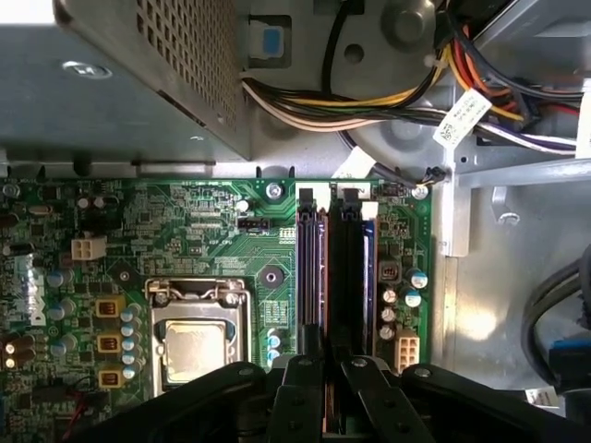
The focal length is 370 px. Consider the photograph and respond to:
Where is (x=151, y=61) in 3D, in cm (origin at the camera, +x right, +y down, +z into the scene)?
(-2.5, -2.8, 6.2)

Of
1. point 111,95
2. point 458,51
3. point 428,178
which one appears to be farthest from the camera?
point 428,178

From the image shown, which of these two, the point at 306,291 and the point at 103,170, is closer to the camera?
the point at 306,291

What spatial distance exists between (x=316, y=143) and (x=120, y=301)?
0.127m

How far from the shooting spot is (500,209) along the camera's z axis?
0.171m

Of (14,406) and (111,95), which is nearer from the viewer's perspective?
(111,95)

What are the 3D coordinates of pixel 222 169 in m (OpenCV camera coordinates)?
(-0.038, -0.029, 0.187)

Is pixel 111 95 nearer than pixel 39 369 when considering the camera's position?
Yes

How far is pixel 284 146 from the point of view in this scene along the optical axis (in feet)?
0.620

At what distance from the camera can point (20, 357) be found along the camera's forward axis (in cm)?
18.7

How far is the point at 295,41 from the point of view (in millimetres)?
185

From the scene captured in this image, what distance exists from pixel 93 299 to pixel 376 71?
0.187 metres

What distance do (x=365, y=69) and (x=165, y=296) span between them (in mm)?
154

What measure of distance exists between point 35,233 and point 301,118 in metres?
0.146

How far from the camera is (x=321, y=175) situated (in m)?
0.189

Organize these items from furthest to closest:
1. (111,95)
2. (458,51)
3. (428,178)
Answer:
(428,178), (458,51), (111,95)

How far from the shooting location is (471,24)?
129 mm

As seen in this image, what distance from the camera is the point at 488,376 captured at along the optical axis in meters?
0.206

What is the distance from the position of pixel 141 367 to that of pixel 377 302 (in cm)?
12.4

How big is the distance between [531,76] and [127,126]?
0.568ft

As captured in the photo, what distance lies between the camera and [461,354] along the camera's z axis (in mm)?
205

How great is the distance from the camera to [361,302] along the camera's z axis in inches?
6.30

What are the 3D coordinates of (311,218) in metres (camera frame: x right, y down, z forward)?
(0.007, -0.003, 0.163)
